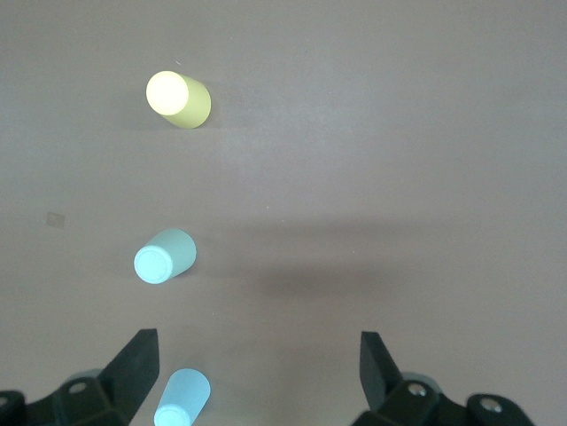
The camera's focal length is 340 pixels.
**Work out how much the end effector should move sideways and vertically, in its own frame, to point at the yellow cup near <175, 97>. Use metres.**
The alignment correction needed for the yellow cup near <175, 97> in the gripper frame is 0.129 metres to the left and 0.178 metres up.

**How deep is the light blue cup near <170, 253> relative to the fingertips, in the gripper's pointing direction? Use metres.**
0.321 metres from the fingertips.

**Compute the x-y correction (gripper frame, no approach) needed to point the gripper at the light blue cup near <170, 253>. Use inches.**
Shift 5.9 inches to the left and 1.3 inches down.

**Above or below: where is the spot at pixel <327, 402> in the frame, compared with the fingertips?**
In the frame, the spot at pixel <327, 402> is below the fingertips.

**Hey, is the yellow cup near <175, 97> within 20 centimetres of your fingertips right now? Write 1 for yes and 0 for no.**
0

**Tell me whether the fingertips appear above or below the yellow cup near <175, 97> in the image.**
In the image, the fingertips are below the yellow cup near <175, 97>.

